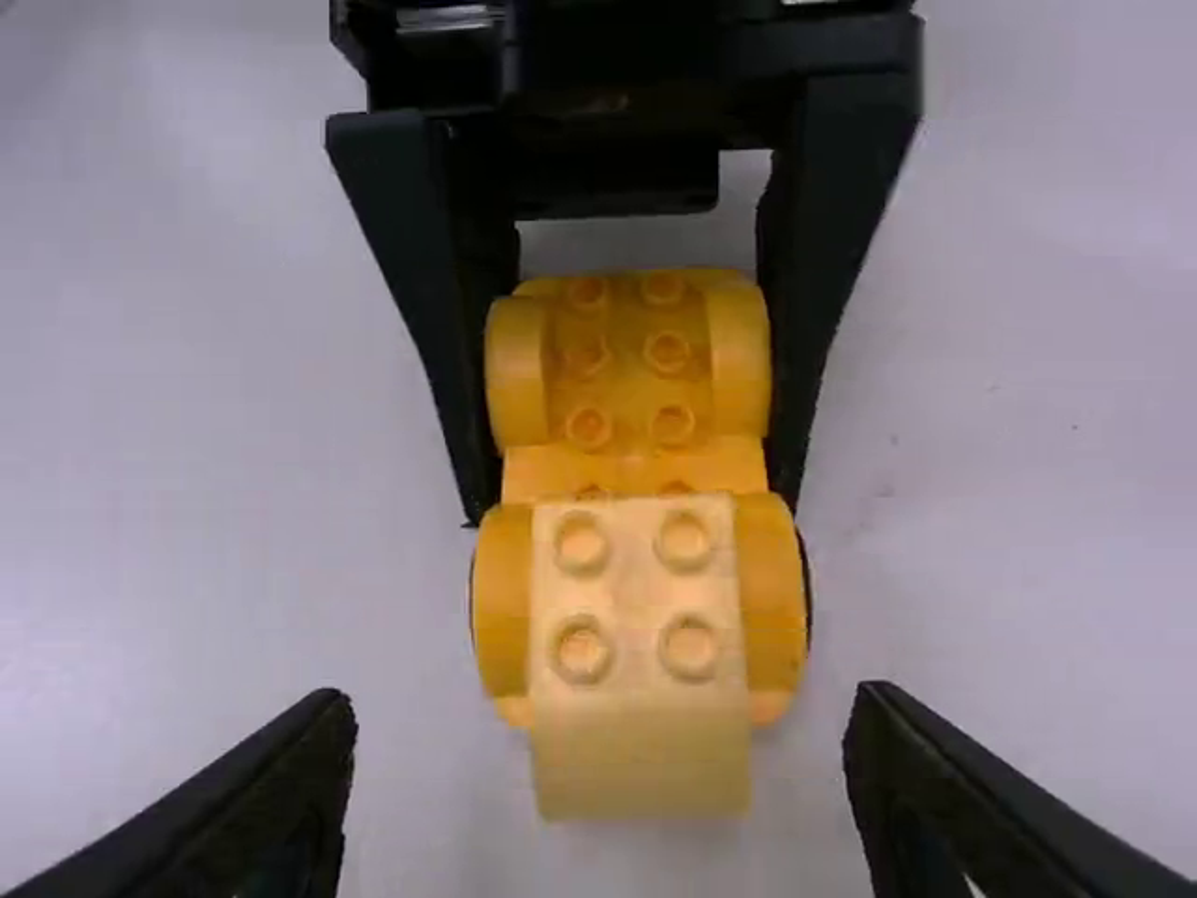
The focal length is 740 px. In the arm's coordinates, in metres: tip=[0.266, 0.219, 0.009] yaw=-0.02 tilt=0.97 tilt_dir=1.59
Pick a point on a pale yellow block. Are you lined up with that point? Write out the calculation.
Pale yellow block: at (638, 687)
Going straight down, the gripper lands at: (612, 742)
Error right in the picture ≈ 0.004 m
Error up in the picture ≈ 0.007 m
Picture right, in the arm's axes = (cos(yaw), sin(yaw)) = (cos(-0.02), sin(-0.02)) = (1.000, -0.020)
Picture up, in the arm's axes = (-sin(yaw), cos(yaw)) = (0.020, 1.000)
Move = error right × picture right + error up × picture up = 0.004 × (1.000, -0.020) + 0.007 × (0.020, 1.000) = (0.004, 0.007) m
Goal = tip + move = (0.266, 0.219) + (0.004, 0.007) = (0.270, 0.226) m
Distance to move = √(0.004² + 0.007²) = 0.008 m
Lined up (within 0.02 m)? 0.008 < 0.02, so yes
